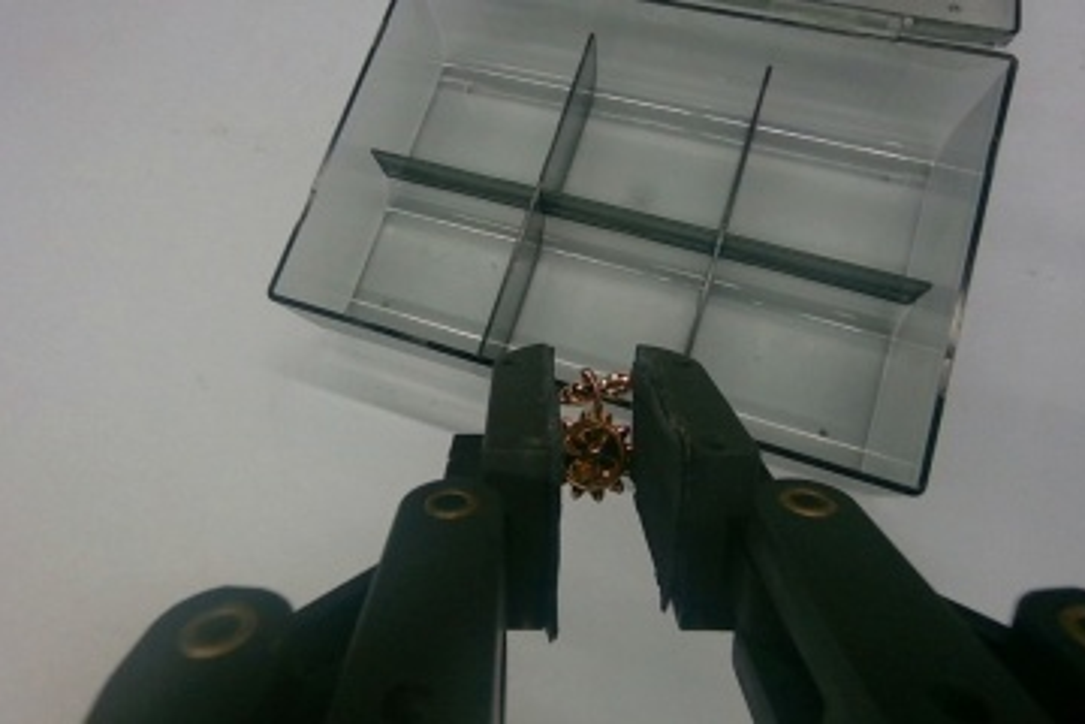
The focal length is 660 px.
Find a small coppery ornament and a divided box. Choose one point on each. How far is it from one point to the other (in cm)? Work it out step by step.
Small coppery ornament: pixel (595, 450), depth ≈ 9.5 cm
Divided box: pixel (351, 194), depth ≈ 21.1 cm
Gap across the image ≈ 9.5 cm
Depth gap = 21.1 − 9.5 = 11.6 cm
Straight-line distance = √(gap across the image² + depth gap²) = √(9.5² + 11.6²) = 15.0 cm
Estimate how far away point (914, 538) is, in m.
0.188
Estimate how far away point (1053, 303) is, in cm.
19.7
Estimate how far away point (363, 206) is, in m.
0.220
